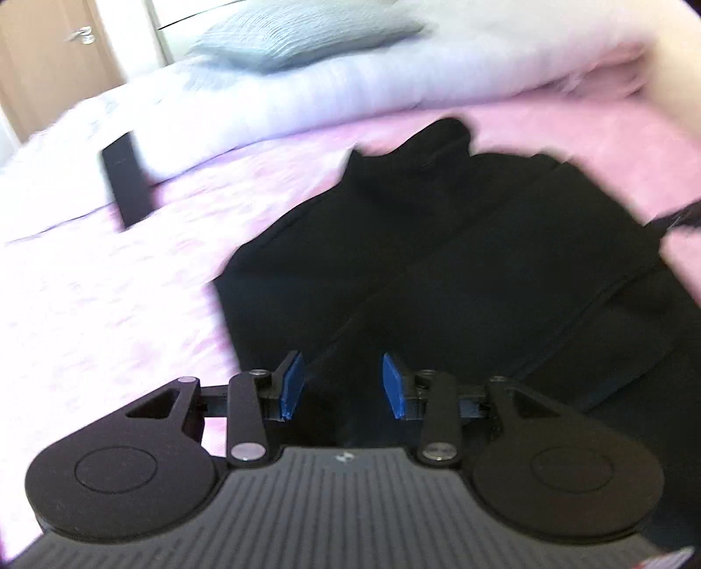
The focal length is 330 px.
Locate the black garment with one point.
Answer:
(438,262)

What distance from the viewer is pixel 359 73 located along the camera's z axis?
0.356 meters

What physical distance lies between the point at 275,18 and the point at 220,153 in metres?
0.233

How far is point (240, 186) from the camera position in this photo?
304mm

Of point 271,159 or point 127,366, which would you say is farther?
point 271,159

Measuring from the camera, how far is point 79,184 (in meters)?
0.331

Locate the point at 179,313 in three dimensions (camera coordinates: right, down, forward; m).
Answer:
(-0.137, 0.029, 0.246)

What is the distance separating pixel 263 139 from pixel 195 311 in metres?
0.216

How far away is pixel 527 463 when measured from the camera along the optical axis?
1.87 inches

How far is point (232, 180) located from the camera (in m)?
0.311

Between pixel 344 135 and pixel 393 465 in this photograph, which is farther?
pixel 344 135

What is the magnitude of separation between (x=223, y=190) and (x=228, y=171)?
0.096ft

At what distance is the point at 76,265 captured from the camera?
303mm

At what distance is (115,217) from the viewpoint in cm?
32.5

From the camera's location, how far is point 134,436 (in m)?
0.054

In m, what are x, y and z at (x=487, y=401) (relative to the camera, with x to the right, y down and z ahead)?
(0.042, 0.035, 0.082)

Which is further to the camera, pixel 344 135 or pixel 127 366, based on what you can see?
pixel 344 135

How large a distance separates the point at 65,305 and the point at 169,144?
241 millimetres
